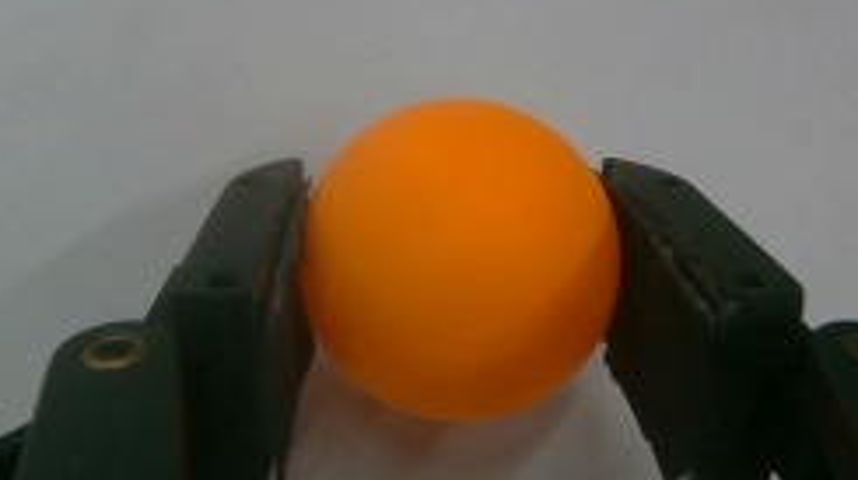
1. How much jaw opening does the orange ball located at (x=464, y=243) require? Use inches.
1.4 in.
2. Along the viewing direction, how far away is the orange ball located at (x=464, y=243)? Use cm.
7.4 cm.
